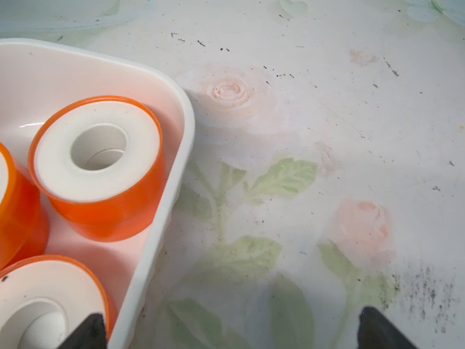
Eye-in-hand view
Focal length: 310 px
Question: For a person standing where the camera is and facing the same way, which hand, left or right, is nearer to the orange sealing-tape roll at <30, 306>?
Answer: Left.

Question: Say the orange sealing-tape roll at <30, 306> is blown leftward. Does it drift toward the middle or the edge of the image?
Answer: The edge.

